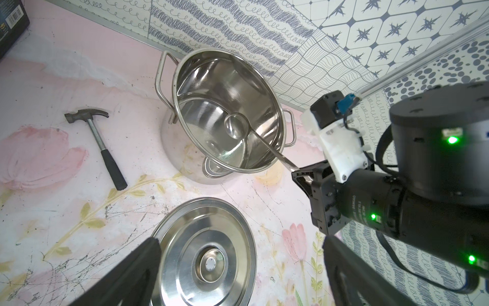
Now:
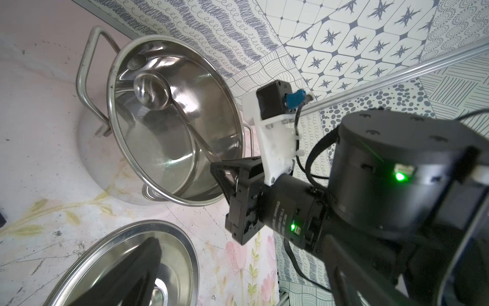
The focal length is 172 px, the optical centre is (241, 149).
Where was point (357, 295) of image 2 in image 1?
on the gripper
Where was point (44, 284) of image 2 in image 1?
[147, 229]
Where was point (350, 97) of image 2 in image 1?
[424, 62]
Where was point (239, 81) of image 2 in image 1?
[281, 77]
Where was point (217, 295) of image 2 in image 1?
[276, 277]
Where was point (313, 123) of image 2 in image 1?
[376, 104]
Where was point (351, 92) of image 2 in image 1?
[425, 55]
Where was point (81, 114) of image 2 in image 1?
[162, 120]
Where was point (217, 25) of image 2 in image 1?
[252, 31]
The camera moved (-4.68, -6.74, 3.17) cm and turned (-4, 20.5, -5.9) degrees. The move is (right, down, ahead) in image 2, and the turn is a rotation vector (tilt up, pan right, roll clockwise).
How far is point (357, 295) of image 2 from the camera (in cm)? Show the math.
In image 1: it moves with the camera, so can't triangulate
Depth by eye ≈ 8.0 cm
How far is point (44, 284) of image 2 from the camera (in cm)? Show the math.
In image 1: (147, 229)
Lens distortion: small, but non-square pixels can throw off triangulation
Depth by eye ≈ 23.1 cm
